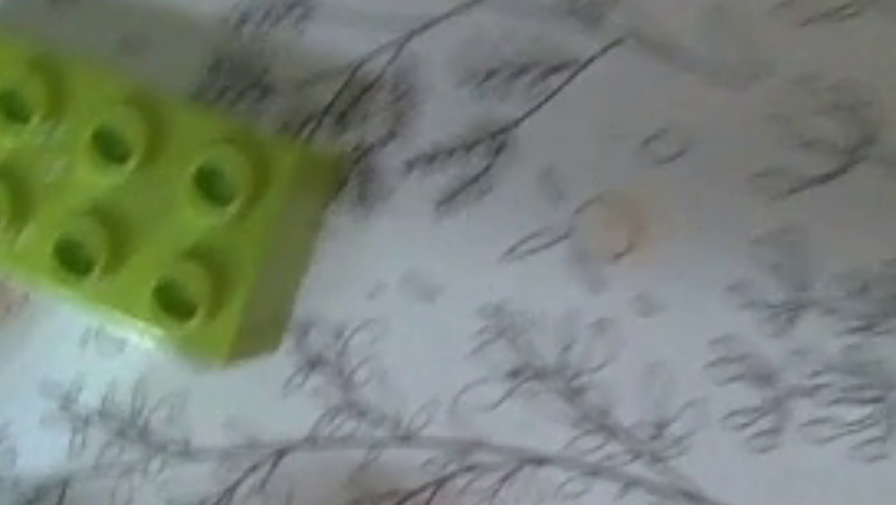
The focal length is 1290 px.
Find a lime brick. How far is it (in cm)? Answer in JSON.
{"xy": [116, 195], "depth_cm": 17.5}
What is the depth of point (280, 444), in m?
0.190
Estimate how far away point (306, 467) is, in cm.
18.9
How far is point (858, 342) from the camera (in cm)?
17.0
